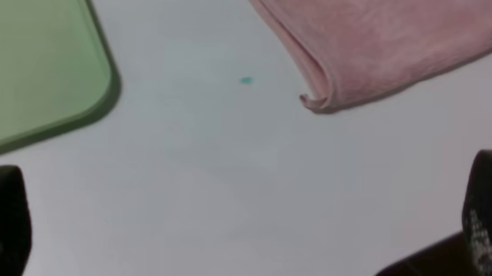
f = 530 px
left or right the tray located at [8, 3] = Left
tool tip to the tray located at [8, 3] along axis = 323 mm
